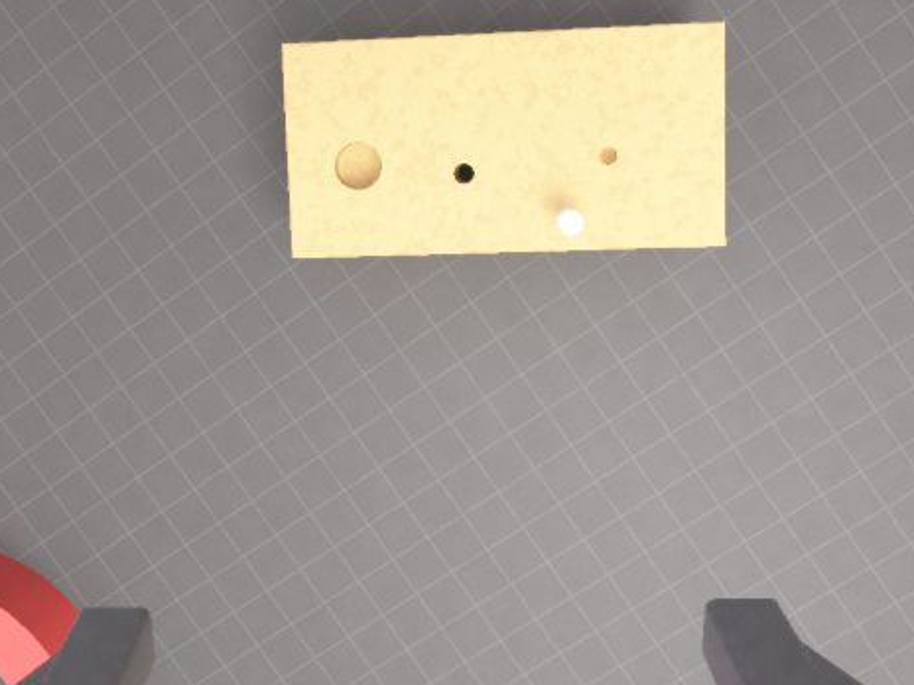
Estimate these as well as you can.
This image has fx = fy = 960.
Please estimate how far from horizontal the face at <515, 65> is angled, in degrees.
0 degrees
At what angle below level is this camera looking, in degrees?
79 degrees
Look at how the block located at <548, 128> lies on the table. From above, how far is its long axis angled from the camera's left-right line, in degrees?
2 degrees
